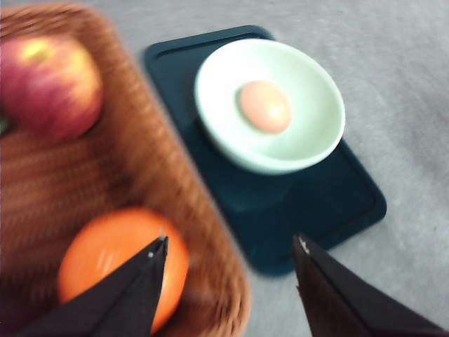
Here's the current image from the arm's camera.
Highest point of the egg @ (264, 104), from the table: 24 millimeters
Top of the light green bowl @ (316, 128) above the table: 62 millimeters
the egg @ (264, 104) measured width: 63 millimeters
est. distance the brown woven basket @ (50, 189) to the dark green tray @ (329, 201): 251 millimeters
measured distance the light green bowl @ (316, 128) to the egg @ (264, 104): 60 millimeters
